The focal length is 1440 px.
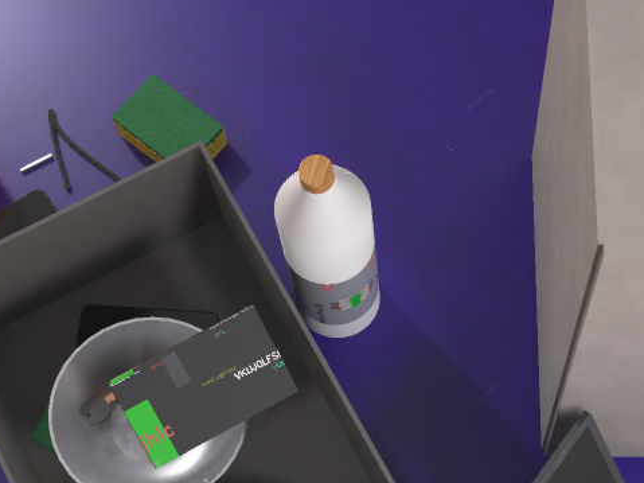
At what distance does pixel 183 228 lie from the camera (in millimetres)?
1538

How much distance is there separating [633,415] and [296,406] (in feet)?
1.176

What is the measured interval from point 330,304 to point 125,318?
0.238m

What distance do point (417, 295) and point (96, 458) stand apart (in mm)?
376

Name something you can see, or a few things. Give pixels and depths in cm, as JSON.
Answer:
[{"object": "box", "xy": [203, 386], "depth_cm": 131.5}]

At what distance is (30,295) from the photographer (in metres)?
1.496

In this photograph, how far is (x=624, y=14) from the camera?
1012mm

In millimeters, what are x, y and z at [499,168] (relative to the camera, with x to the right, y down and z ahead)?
(193, -79, 1561)

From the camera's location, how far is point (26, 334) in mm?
1523

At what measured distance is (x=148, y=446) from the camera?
1.312 m

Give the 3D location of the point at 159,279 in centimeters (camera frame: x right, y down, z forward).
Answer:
(-17.3, 4.0, 153.6)

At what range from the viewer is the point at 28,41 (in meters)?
1.665

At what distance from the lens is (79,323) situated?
1515mm

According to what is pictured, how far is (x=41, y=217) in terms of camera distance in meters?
1.568
